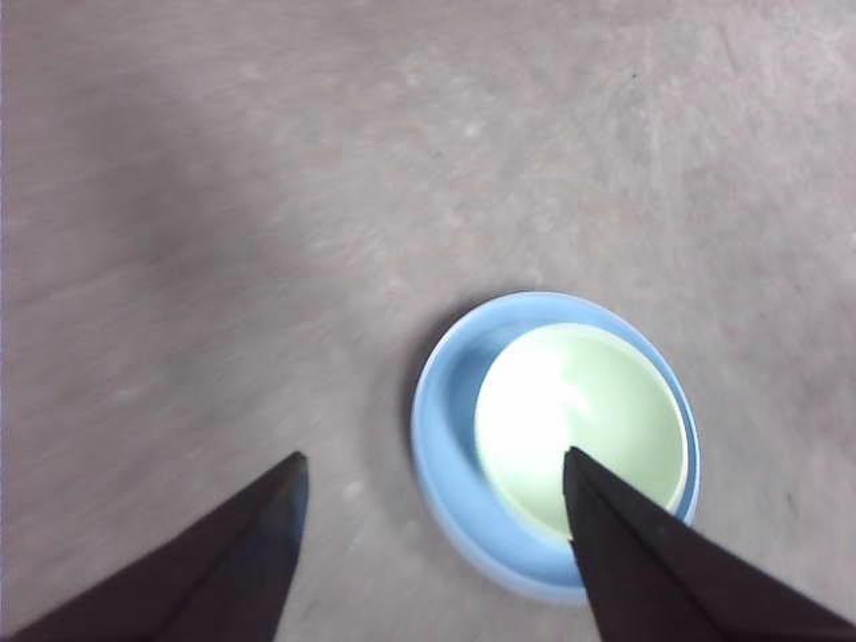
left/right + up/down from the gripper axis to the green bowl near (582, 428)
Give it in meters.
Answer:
right 0.102; down 0.152
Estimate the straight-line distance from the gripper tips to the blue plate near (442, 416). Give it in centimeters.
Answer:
28.2
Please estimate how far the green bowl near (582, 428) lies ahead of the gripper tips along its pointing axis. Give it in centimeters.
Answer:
27.4
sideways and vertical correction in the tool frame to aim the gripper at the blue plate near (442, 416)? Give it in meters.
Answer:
right 0.002; down 0.129
